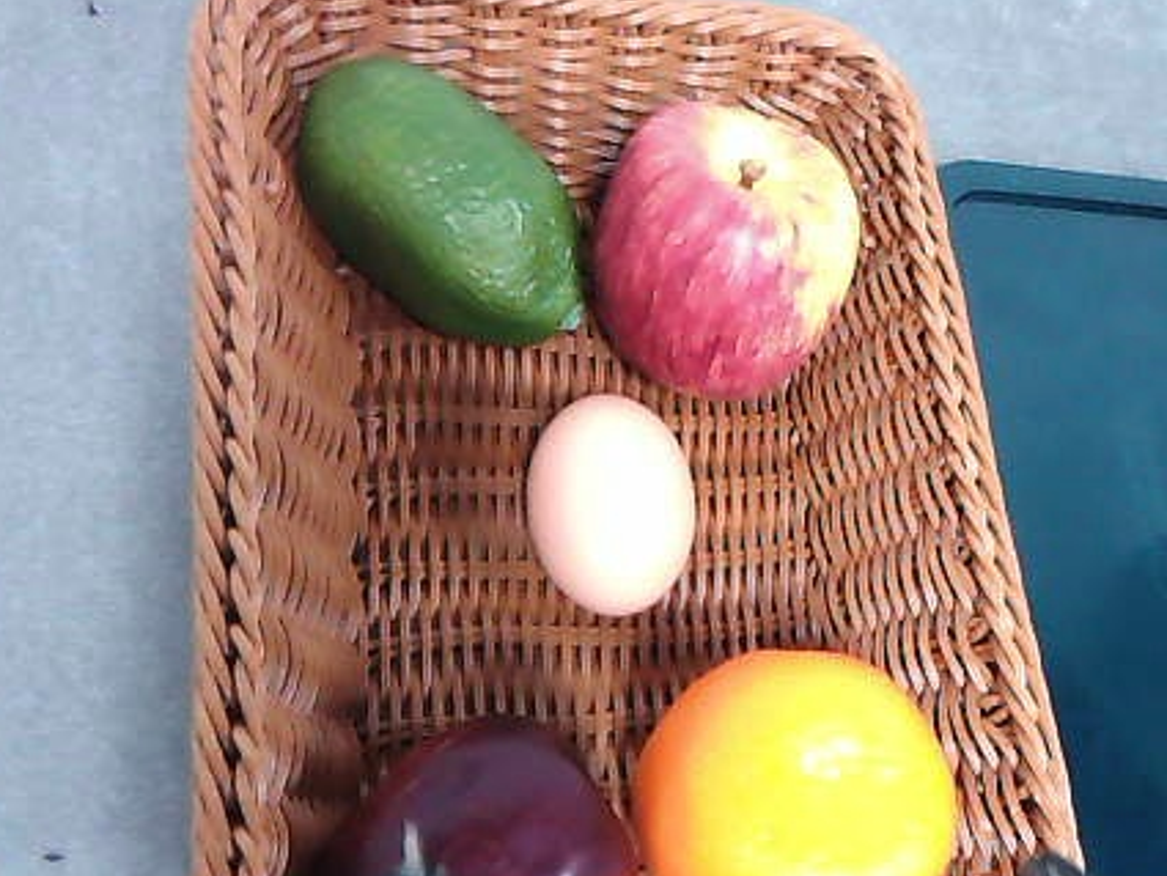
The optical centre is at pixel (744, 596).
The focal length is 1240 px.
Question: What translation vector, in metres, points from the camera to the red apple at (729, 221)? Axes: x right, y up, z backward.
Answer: (-0.004, 0.094, -0.311)

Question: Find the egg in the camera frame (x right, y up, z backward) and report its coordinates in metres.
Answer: (-0.034, 0.029, -0.314)

